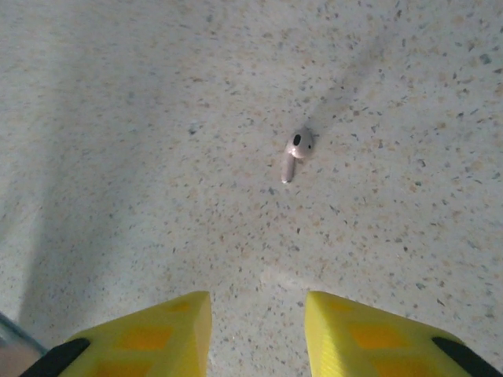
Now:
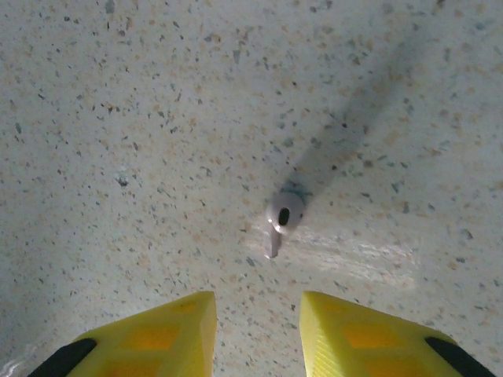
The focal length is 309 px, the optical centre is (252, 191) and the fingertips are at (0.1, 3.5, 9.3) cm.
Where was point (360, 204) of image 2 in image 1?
[350, 142]
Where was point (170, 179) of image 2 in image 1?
[225, 128]
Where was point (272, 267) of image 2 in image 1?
[286, 195]
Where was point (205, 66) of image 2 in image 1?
[260, 52]
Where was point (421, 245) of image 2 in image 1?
[391, 172]
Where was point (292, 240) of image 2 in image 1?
[303, 172]
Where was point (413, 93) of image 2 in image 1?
[384, 65]
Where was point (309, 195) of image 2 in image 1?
[316, 136]
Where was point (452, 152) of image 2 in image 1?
[409, 103]
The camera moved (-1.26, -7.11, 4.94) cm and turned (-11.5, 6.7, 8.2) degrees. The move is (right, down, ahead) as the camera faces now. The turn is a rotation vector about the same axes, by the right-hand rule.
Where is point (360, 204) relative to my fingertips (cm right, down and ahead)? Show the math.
In image 1: (350, 142)
Lens distortion: small
Corrected for the turn = (350, 142) rotated by (11.5, -6.7, -8.2) degrees = (303, 66)
Disparity in y = 66 - 204 = -138 px
Pixels from centre = 66 - 191 = -125 px
Depth = (focal length * move down - pixels from centre * move ahead) / disparity = (309 * (-7.11) - (-125) * 4.94) / (-138) = (-2196.99 - (-617.5)) / (-138) = -1579.49 / (-138) = 11.4 cm
Right of the camera = (x - centre x) * depth / focal length = (360 - 252) * 11.4 / 309 = 4.0 cm
Down from the camera = (y - centre y) * depth / focal length = (204 - 191) * 11.4 / 309 = 0.5 cm
From the fingertips = (right, down, depth) - fingertips = (4.0, 0.5, 11.4) - (0.1, 3.5, 9.3) = (3.9, -3.0, 2.1) cm
Between the fingers? no
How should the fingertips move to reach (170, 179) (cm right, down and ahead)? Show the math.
In image 1: (225, 128)
Lens distortion: small
Corrected for the turn = (225, 128) rotated by (11.5, -6.7, -8.2) degrees = (171, 66)
Disparity in y = 66 - 179 = -113 px
Pixels from centre = 66 - 191 = -125 px
Depth = (focal length * move down - pixels from centre * move ahead) / disparity = (309 * (-7.11) - (-125) * 4.94) / (-113) = (-2196.99 - (-617.5)) / (-113) = -1579.49 / (-113) = 14.0 cm
Right of the camera = (x - centre x) * depth / focal length = (170 - 252) * 14.0 / 309 = -3.7 cm
Down from the camera = (y - centre y) * depth / focal length = (179 - 191) * 14.0 / 309 = -0.5 cm
From the fingertips = (right, down, depth) - fingertips = (-3.7, -0.5, 14.0) - (0.1, 3.5, 9.3) = (-3.8, -4.0, 4.7) cm
Between the fingers? no
